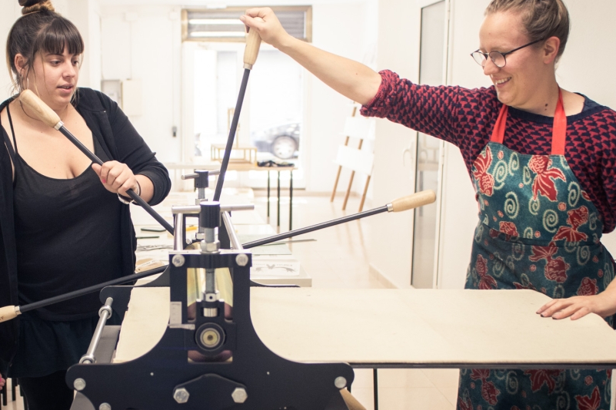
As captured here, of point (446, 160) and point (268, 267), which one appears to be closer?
point (268, 267)

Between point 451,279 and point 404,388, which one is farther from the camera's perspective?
point 451,279

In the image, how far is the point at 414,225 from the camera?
13.8 ft

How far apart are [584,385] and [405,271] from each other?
9.91 feet

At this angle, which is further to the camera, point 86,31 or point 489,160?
point 86,31

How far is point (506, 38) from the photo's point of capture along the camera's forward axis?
4.50 feet

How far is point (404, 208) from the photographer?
1.22 m

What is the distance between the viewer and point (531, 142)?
1.38 meters

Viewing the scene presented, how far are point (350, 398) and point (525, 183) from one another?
576mm

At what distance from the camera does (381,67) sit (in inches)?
192

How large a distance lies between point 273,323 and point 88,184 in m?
0.66

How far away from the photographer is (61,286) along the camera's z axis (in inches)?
61.6

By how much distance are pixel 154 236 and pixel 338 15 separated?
6.59 m

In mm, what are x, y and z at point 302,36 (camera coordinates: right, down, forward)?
(-73, -2277, 8825)

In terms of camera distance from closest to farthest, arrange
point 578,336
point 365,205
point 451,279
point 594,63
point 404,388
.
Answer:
1. point 578,336
2. point 594,63
3. point 404,388
4. point 451,279
5. point 365,205

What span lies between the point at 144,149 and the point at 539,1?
107cm

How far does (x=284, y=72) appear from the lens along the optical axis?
9095 mm

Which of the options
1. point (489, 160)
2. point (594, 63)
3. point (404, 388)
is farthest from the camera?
point (404, 388)

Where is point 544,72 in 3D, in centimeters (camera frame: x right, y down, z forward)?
(50, -28, 138)

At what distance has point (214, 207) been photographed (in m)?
0.95

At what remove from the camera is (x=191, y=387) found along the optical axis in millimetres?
967

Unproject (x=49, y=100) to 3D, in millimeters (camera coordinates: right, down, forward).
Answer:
(-627, -255, 1583)

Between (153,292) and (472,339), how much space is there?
0.65m
